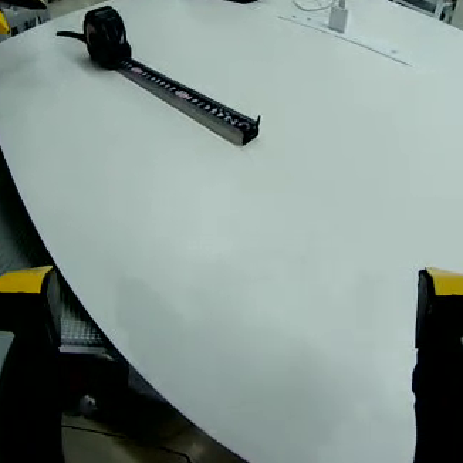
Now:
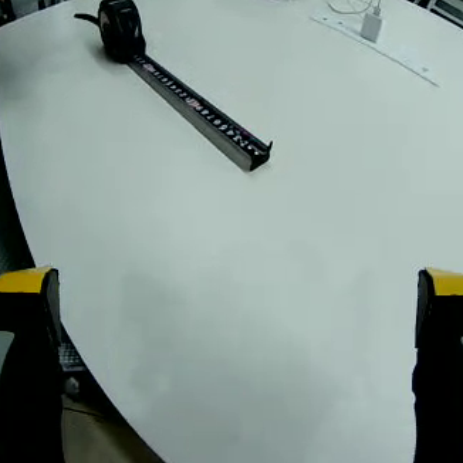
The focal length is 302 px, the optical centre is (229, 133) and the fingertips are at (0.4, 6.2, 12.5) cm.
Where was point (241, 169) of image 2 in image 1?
[233, 144]
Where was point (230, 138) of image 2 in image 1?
[221, 119]
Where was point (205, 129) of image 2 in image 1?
[195, 115]
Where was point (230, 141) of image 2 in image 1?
[221, 121]
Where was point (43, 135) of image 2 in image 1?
[40, 141]
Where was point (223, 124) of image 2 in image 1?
[213, 108]
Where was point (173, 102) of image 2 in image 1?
[164, 96]
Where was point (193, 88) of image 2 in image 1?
[182, 82]
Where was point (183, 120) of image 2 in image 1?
[174, 109]
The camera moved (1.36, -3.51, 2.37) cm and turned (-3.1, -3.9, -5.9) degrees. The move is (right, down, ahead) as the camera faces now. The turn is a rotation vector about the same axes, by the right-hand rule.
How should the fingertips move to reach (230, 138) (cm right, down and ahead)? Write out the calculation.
Match in image 1: (221, 119)
Lens distortion: small
With the camera's turn undone = (221, 119) rotated by (3.1, 3.9, 5.9) degrees = (244, 103)
Disparity in y = 103 − 138 = -35 px
Pixels from centre = 103 − 133 = -30 px
Depth = (focal length × move down − pixels from centre × move ahead) / disparity = (302 × (-3.51) − (-30) × 2.37) / (-35) = (-1060.02 − (-71.1)) / (-35) = -988.92 / (-35) = 28.3 cm
Right of the camera = (x − centre x) × depth / focal length = (230 − 229) × 28.3 / 302 = 0.1 cm
Down from the camera = (y − centre y) × depth / focal length = (138 − 133) × 28.3 / 302 = 0.5 cm
Offset = (right, down, depth) − fingertips = (0.1, 0.5, 28.3) − (0.4, 6.2, 12.5) = (-0.3, -5.7, 15.8) cm
Between the fingers? no
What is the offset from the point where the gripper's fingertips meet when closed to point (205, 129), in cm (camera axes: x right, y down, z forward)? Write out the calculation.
Match in image 1: (195, 115)
Lens distortion: small
With the camera's turn undone = (195, 115) rotated by (3.1, 3.9, 5.9) degrees = (218, 96)
Disparity in y = 96 − 129 = -33 px
Pixels from centre = 96 − 133 = -37 px
Depth = (focal length × move down − pixels from centre × move ahead) / disparity = (302 × (-3.51) − (-37) × 2.37) / (-33) = (-1060.02 − (-87.69)) / (-33) = -972.33 / (-33) = 29.5 cm
Right of the camera = (x − centre x) × depth / focal length = (205 − 229) × 29.5 / 302 = -2.3 cm
Down from the camera = (y − centre y) × depth / focal length = (129 − 133) × 29.5 / 302 = -0.4 cm
Offset = (right, down, depth) − fingertips = (-2.3, -0.4, 29.5) − (0.4, 6.2, 12.5) = (-2.7, -6.6, 17.0) cm
Between the fingers? no
